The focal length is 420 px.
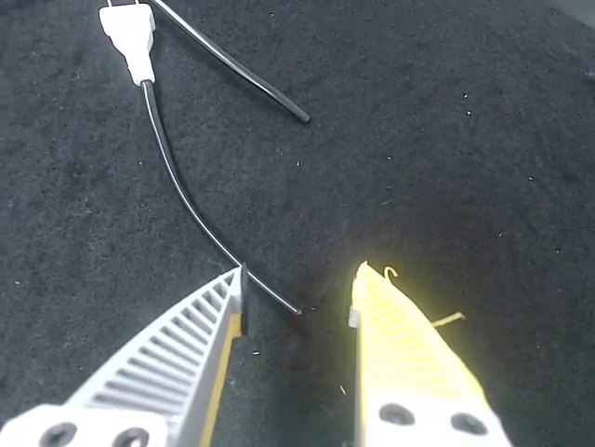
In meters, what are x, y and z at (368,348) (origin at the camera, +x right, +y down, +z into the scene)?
(0.019, 0.030, 0.098)

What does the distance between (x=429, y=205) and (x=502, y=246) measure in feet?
0.12

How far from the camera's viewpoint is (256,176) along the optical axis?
0.612 ft

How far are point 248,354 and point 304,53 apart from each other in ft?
0.48

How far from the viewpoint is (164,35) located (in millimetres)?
207

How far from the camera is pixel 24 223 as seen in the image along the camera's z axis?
165mm

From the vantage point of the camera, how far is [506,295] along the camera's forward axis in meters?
0.18

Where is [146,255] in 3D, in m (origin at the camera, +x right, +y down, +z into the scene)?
(-0.055, 0.015, 0.167)

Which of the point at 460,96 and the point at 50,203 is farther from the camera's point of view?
the point at 460,96

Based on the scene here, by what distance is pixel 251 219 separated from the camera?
0.18 metres

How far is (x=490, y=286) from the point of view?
0.18 metres

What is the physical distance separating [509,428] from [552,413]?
2.0 cm

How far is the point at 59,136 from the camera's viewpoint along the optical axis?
18.0cm

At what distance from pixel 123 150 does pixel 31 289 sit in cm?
6.5

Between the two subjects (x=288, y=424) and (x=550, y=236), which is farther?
(x=550, y=236)

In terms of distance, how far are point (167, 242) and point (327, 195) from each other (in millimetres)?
71

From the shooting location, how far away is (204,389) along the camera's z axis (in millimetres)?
90

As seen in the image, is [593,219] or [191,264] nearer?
[191,264]

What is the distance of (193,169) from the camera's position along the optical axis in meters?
0.18

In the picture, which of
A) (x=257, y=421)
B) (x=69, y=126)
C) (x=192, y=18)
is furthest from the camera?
(x=192, y=18)

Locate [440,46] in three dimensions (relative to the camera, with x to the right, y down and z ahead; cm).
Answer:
(8.3, -9.2, 22.9)

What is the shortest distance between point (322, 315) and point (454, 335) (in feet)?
0.18

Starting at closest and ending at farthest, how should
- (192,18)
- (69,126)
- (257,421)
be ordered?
1. (257,421)
2. (69,126)
3. (192,18)
